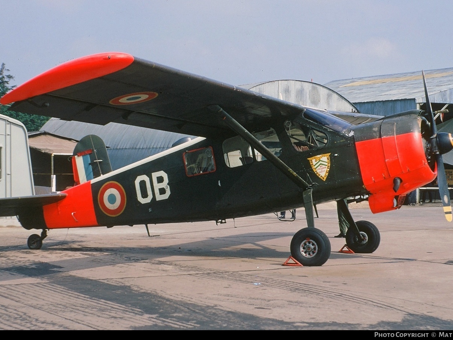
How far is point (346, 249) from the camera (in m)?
9.500
